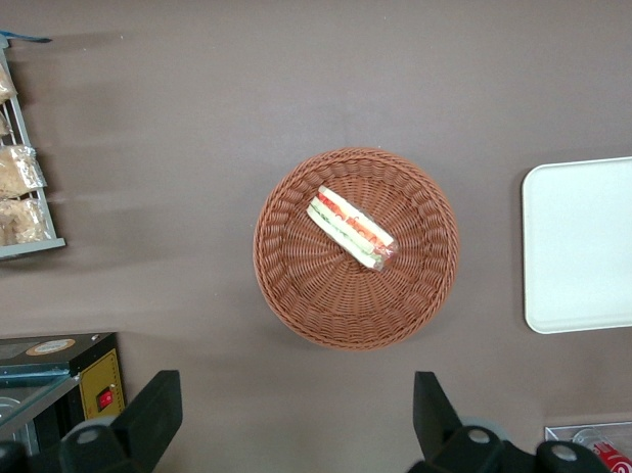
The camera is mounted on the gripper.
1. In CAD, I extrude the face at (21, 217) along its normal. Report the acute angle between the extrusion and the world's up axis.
20 deg.
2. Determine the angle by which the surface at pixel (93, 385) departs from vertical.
1 deg.
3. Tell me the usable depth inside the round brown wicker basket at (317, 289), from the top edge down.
0.050 m.
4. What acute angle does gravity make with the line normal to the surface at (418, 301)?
50 deg.
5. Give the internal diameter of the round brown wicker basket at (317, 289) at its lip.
0.274 m.
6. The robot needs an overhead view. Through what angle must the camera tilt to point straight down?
7 deg.
